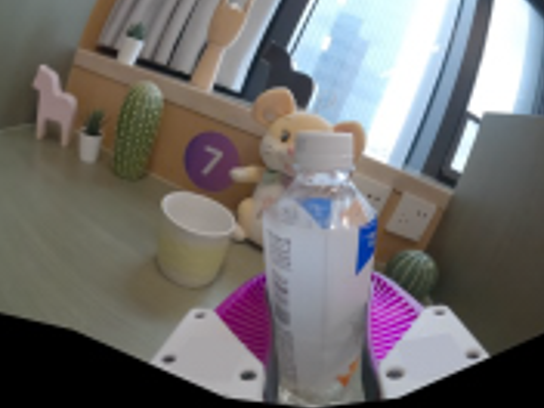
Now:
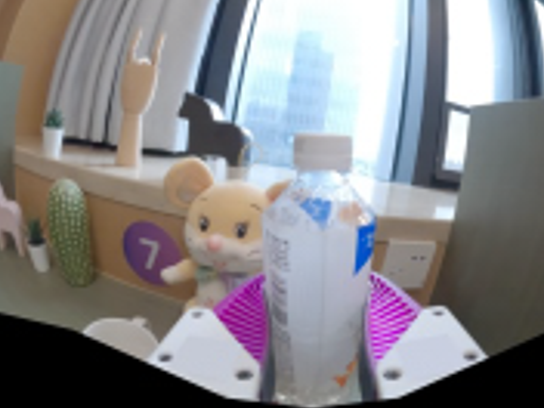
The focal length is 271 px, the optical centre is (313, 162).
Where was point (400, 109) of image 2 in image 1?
[426, 105]
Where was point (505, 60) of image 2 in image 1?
[528, 90]
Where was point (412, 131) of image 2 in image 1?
[432, 126]
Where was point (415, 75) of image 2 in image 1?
[446, 80]
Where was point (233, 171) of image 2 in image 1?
[298, 111]
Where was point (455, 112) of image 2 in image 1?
[471, 122]
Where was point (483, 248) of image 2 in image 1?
[472, 214]
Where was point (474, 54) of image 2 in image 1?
[502, 77]
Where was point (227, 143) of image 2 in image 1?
[298, 89]
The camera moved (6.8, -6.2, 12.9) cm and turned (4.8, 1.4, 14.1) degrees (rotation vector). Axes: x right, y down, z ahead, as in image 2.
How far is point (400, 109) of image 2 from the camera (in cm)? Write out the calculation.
Match in image 1: (426, 105)
Lens distortion: too large to triangulate
Estimated depth ≈ 104.7 cm
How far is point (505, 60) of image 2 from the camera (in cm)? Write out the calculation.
Match in image 1: (528, 90)
Lens distortion: too large to triangulate
Estimated depth ≈ 111.5 cm
